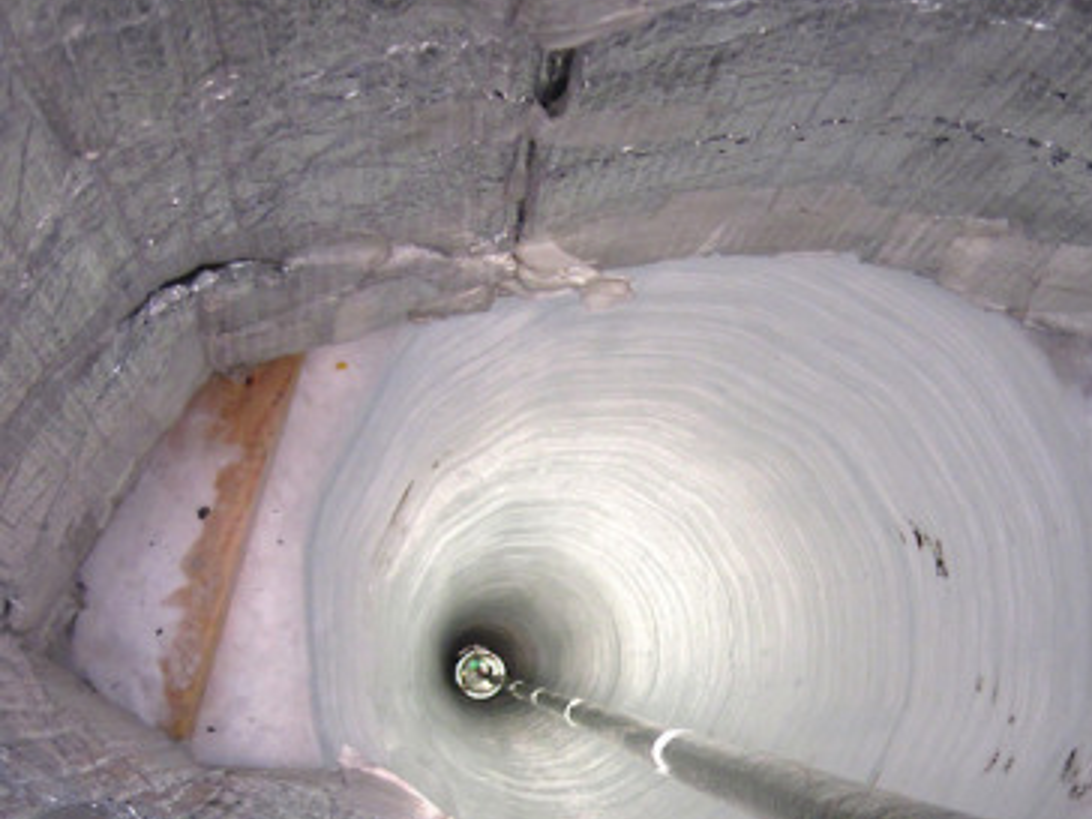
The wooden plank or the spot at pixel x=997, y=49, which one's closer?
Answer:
spot at pixel x=997, y=49
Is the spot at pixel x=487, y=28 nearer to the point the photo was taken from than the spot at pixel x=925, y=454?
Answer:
yes
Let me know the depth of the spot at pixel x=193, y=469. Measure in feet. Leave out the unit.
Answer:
5
